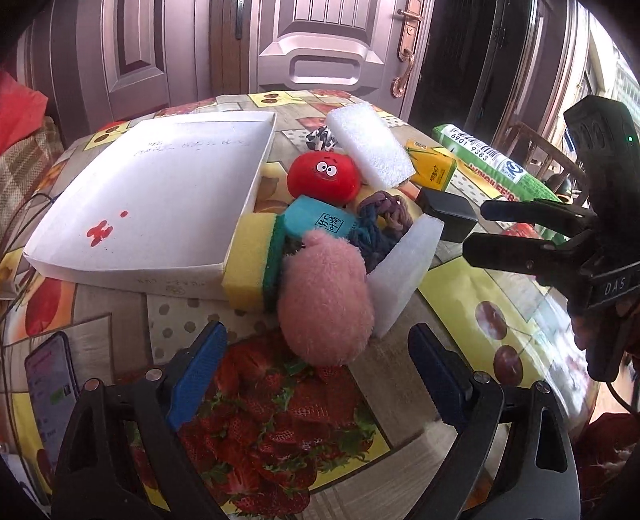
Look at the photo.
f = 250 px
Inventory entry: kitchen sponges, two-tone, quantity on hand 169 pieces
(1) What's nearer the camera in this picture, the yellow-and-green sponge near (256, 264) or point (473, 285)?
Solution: The yellow-and-green sponge near (256, 264).
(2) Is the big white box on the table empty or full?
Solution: Empty
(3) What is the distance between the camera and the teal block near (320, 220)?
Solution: 188 mm.
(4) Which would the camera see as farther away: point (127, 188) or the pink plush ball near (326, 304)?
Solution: Point (127, 188).
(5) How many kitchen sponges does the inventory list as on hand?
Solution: The inventory lists 169 pieces on hand.
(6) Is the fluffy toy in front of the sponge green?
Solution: No, it's pink.
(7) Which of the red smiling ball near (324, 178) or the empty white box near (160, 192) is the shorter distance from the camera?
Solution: The red smiling ball.
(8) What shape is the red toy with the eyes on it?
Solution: Round, like a ball
